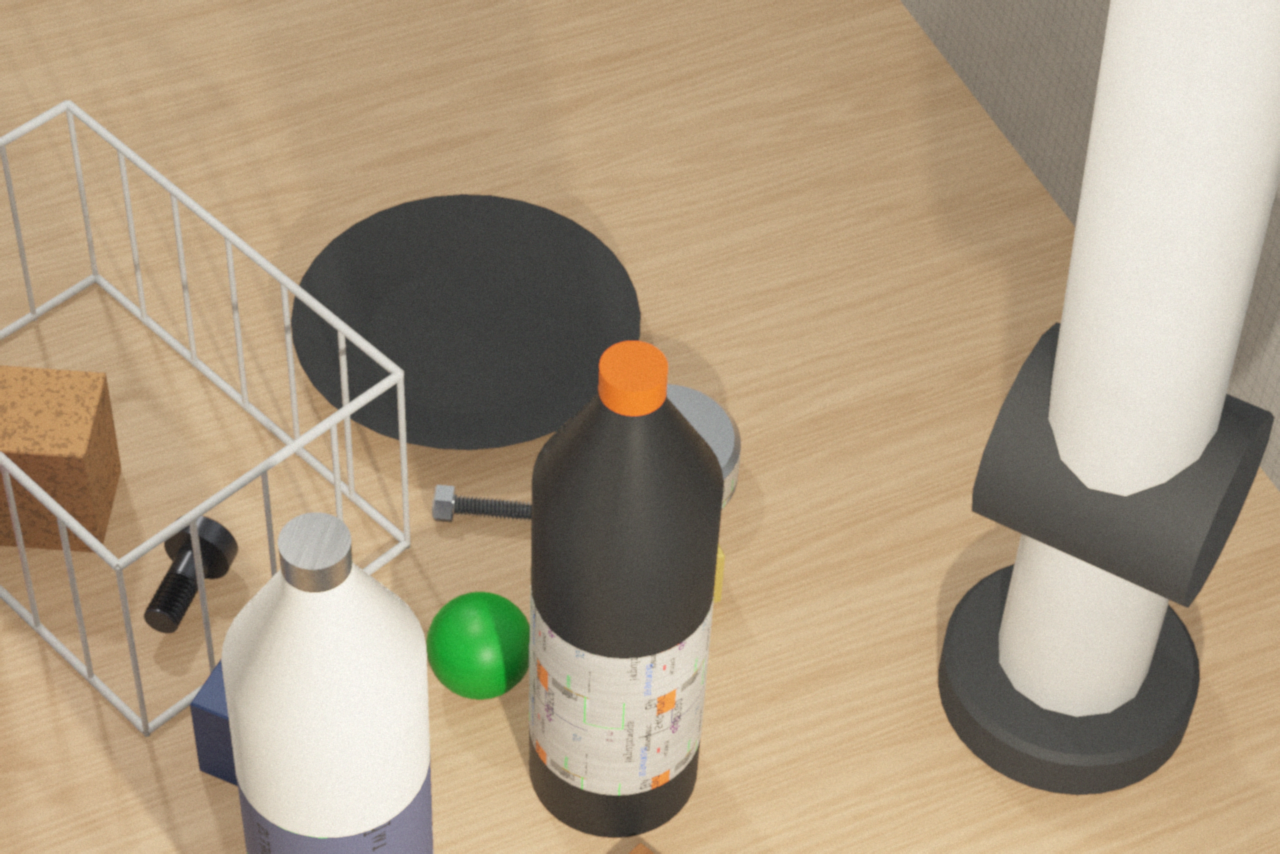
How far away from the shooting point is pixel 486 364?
1.625m

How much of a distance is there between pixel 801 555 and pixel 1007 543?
0.382 feet

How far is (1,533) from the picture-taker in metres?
1.521

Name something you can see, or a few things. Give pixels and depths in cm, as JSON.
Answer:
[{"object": "bolt", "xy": [183, 571], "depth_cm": 148.8}]

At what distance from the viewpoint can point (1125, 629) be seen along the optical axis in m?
1.386

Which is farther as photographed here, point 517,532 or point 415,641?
point 517,532

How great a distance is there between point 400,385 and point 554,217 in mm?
275

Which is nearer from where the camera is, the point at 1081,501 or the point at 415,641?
the point at 415,641

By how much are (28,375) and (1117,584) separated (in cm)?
59.0

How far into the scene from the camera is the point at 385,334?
5.373 feet

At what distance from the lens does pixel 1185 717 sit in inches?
56.89

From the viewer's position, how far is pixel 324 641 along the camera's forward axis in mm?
1161

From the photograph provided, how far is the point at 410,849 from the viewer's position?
1.277m

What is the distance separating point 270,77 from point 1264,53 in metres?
0.883

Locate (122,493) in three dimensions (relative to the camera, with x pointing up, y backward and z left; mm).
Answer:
(-37, -1558, 289)

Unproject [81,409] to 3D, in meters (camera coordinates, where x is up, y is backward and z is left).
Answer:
(0.009, -1.488, 0.298)

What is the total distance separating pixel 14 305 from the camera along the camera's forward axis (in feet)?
5.406

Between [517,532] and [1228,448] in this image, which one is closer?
[1228,448]
